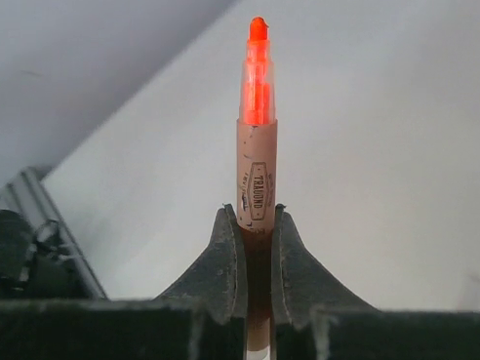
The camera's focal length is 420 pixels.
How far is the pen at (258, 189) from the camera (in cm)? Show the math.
Actual size ~ 1.0 cm
Edges: (237, 189), (274, 189)
Apparent size = 274 - 237 = 37 px
Distance from the camera = focal length * actual size / apparent size = 420 * 1.0 / 37 = 11.4 cm
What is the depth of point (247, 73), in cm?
10.6
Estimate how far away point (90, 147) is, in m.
0.70
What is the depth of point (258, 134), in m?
0.11
